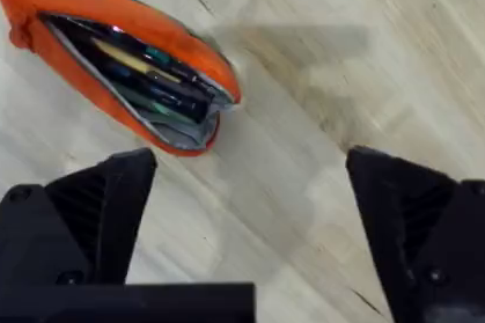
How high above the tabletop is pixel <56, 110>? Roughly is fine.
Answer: Its height is 0 mm.
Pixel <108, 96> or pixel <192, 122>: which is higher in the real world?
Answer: Pixel <108, 96> is higher.
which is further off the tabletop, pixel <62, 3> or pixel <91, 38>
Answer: It's pixel <62, 3>.
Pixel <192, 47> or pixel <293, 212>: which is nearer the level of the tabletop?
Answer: Pixel <293, 212> is lower.
